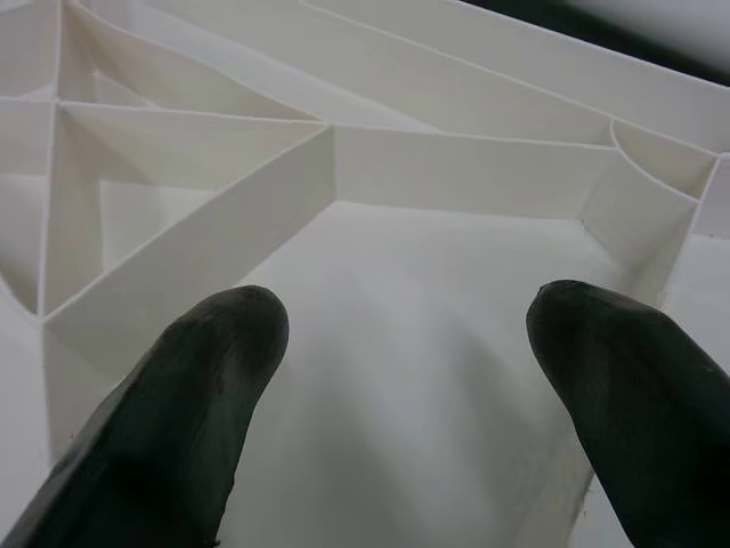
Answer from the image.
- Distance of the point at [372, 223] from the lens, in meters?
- About 0.186 m.
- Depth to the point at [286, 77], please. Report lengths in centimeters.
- 24.2 cm from the camera.
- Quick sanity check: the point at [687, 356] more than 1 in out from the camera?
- Yes
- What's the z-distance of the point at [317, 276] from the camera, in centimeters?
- 16.7 cm from the camera.
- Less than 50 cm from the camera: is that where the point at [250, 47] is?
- Yes
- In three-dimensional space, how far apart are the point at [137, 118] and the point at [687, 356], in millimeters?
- I get 178 mm.
